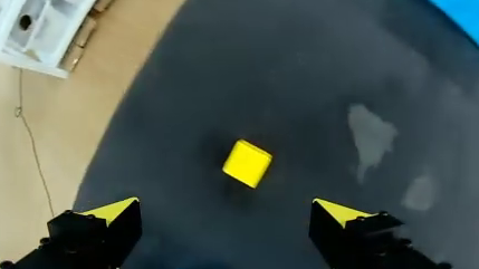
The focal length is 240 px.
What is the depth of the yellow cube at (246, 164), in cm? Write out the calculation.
Physical span: about 3.6 cm
Opposite edges: (238, 180), (256, 146)
Span in pixels = sqrt((256 - 238)^2 + (180 - 146)^2) = 38 px
Depth = focal length * physical span / span in pixels = 240 * 3.6 / 38 = 22.7 cm
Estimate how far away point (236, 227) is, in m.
0.226
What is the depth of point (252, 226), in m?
0.223
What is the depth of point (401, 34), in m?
0.201
